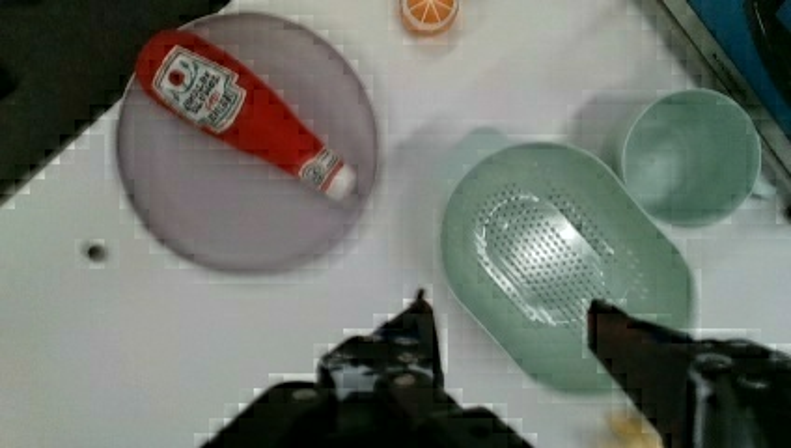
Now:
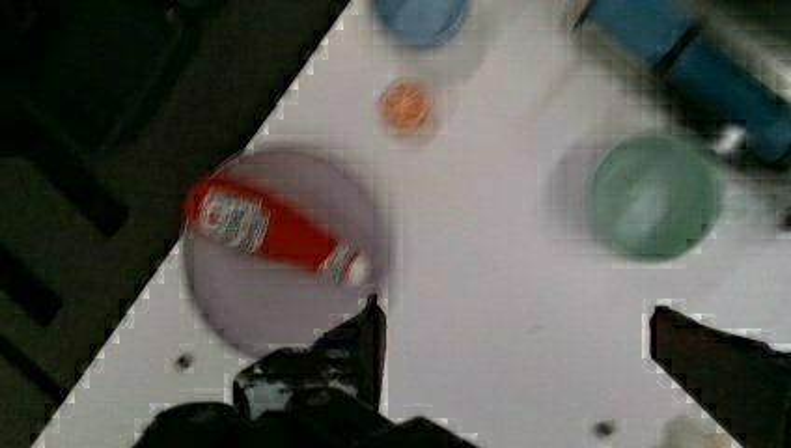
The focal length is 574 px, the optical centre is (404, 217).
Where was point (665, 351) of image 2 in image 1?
on the gripper
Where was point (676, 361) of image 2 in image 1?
on the gripper
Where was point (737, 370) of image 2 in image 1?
on the gripper
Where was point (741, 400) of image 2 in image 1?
on the gripper
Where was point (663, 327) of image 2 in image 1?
on the gripper
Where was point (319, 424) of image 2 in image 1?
on the gripper
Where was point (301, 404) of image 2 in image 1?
on the gripper
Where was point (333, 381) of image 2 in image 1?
on the gripper
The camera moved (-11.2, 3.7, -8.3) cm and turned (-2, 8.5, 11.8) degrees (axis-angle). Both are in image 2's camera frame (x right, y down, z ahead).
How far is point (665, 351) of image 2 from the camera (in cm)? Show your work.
Same point in image 1: it moves with the camera, so can't triangulate
Depth ≈ 16.1 cm
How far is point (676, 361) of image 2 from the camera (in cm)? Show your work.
Same point in image 1: it moves with the camera, so can't triangulate
Depth ≈ 15.7 cm
